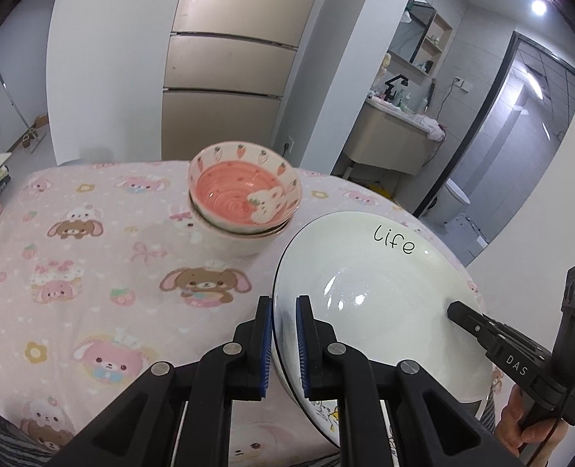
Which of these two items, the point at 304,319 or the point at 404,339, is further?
the point at 404,339

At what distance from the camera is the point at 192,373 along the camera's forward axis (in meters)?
0.066

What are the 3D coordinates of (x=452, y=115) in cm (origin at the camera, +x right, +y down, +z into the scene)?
(135.6, -97.8, 142.3)

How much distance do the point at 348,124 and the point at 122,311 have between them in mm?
1353

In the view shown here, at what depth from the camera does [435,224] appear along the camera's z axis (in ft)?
7.095

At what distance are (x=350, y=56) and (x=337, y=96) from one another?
0.787ft

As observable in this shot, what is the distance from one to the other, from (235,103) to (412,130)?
1.168m

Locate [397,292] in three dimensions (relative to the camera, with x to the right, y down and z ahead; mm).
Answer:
(100, 53, 196)

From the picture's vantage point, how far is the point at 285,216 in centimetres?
23.2

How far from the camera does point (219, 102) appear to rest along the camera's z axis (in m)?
0.861

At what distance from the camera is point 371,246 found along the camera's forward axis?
0.214 meters

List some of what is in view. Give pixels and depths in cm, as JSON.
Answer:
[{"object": "beige fridge", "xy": [230, 69], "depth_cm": 76.9}, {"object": "white plate", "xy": [378, 289], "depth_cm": 19.6}, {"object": "bunny", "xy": [270, 204], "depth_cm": 28.9}]

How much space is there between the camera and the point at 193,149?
0.990 meters

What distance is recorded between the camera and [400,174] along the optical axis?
79.67 inches

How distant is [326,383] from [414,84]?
2206mm

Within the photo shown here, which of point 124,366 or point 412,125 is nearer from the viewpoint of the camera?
point 124,366

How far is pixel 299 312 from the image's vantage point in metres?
0.104

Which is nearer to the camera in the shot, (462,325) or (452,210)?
(462,325)
